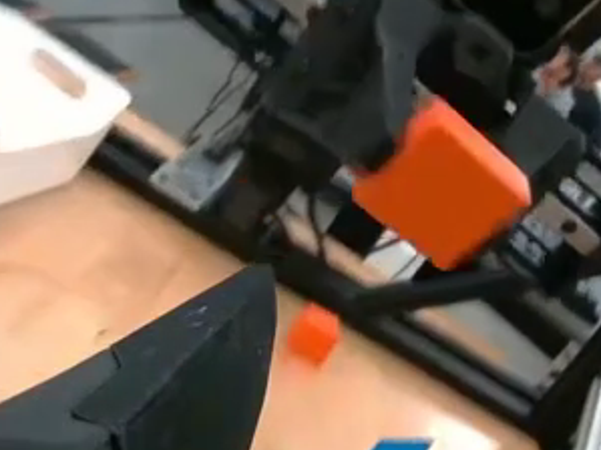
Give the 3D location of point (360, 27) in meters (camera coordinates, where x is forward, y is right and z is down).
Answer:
(0.199, 0.019, -0.062)

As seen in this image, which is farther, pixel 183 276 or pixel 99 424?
pixel 183 276

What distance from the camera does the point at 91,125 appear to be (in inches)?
19.57

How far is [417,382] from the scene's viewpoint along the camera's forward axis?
584mm

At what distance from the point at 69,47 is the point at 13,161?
296.6 cm

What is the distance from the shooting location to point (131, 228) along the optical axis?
536 mm

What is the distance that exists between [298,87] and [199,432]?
0.474ft

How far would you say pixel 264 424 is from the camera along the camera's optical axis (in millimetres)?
422

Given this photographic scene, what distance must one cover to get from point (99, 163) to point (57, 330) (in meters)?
0.219

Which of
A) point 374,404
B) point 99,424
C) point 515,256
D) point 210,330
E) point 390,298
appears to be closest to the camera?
point 99,424

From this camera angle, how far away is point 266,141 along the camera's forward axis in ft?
1.873

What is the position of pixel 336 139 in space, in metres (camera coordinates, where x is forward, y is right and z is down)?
(0.175, 0.010, -0.023)

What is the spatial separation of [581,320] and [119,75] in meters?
2.795

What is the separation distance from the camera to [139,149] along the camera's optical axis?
621 mm

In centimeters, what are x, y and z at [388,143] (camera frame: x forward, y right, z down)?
(15.3, 2.1, -1.9)

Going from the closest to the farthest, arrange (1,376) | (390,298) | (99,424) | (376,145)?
(99,424)
(376,145)
(1,376)
(390,298)

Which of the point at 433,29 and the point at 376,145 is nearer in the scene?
the point at 376,145

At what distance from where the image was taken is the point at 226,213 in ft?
1.947

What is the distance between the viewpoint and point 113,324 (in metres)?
0.425

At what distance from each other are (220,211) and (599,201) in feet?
1.305

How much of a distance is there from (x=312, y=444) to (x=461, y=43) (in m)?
0.298

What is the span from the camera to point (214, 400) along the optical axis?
0.083 meters

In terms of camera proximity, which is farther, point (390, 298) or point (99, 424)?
point (390, 298)
